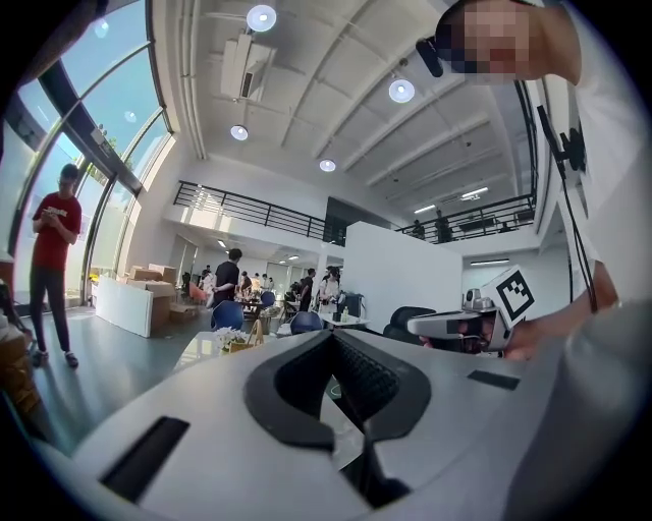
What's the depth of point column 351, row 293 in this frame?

It's roughly 4.525 meters from the lens.

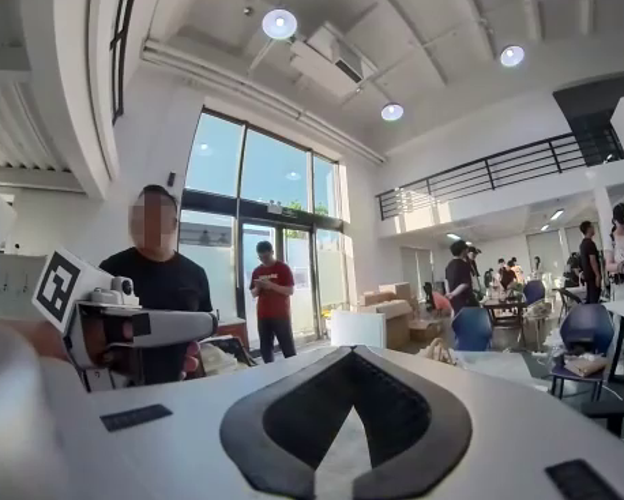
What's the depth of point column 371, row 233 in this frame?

It's roughly 5.205 meters from the lens.

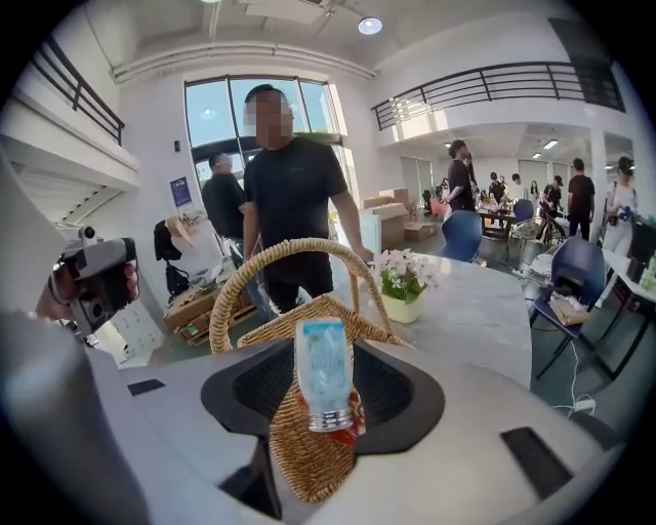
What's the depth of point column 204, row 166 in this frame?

It's roughly 2.150 meters from the lens.

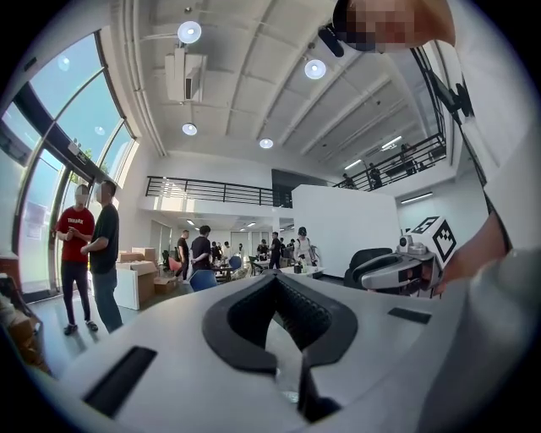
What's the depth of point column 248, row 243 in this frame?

It's roughly 7.304 meters from the lens.

